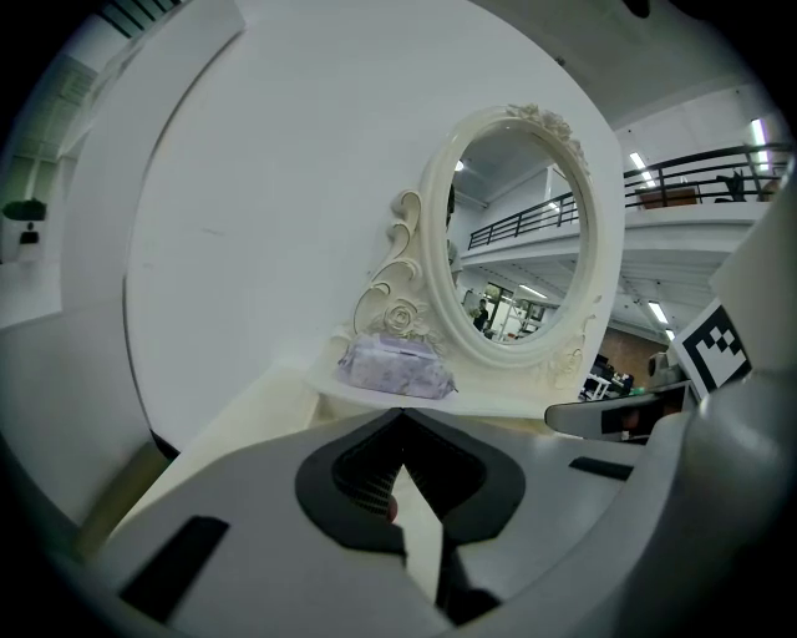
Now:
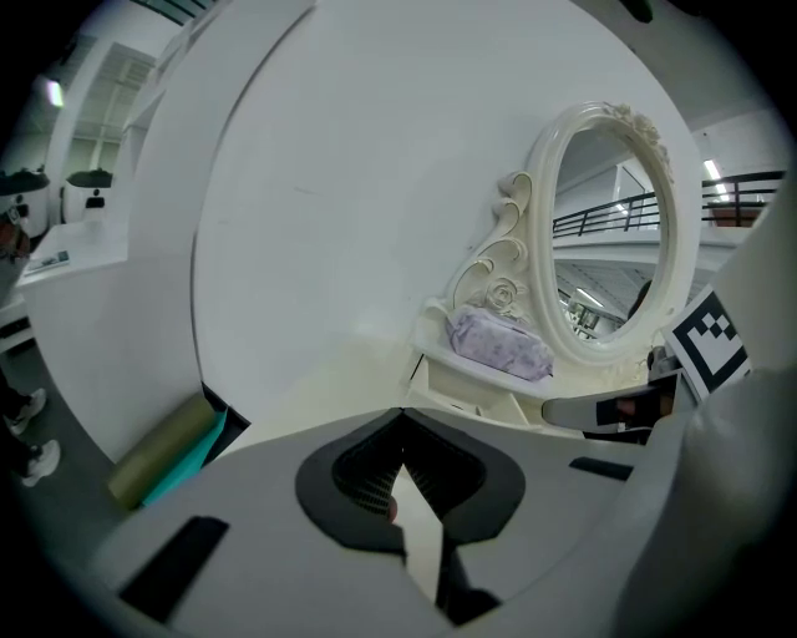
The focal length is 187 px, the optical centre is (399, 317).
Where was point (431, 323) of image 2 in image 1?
[334, 352]
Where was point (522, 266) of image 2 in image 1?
[419, 284]
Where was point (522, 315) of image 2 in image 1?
[428, 332]
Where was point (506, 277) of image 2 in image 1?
[403, 297]
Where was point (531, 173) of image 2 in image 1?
[421, 191]
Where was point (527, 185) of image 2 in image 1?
[416, 203]
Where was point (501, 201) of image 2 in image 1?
[392, 222]
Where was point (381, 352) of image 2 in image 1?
[295, 385]
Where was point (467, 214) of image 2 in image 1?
[363, 240]
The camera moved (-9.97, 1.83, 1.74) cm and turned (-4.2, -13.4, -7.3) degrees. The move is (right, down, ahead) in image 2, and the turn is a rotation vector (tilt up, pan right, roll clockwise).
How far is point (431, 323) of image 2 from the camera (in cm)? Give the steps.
Same point in image 1: (334, 352)
Lens distortion: small
With the camera's turn undone = (334, 352) rotated by (4.2, 13.4, 7.3) degrees = (378, 331)
Disparity in x = 378 - 431 = -53 px
Pixels from centre = 378 - 399 = -21 px
Depth = (focal length · move right - pixels from centre · move ahead) / disparity = (187 · (-9.97) - (-21) · 1.74) / (-53) = (-1864.39 - (-36.54)) / (-53) = -1827.85 / (-53) = 34.5 cm
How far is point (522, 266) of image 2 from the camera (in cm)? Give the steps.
Same point in image 1: (419, 284)
Lens distortion: too large to triangulate
Estimated depth ≈ 30.1 cm
